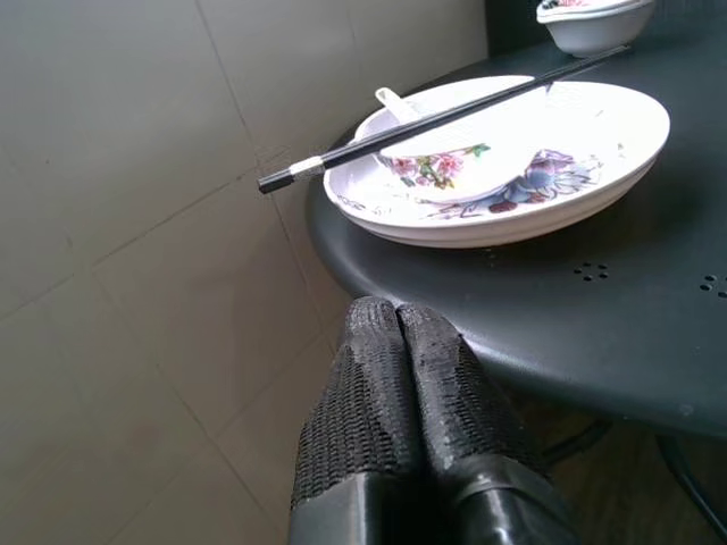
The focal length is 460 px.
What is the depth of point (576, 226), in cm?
25.9
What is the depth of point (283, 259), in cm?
53.4
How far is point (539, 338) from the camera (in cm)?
20.3
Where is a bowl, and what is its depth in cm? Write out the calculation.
Pixel: (586, 27)
Endpoints: (548, 28), (643, 28)
Apparent size = 643 − 548 = 95 px
Physical size ≈ 9.9 cm
Depth = focal length × physical size / apparent size = 460 × 9.9 / 95 = 47.9 cm
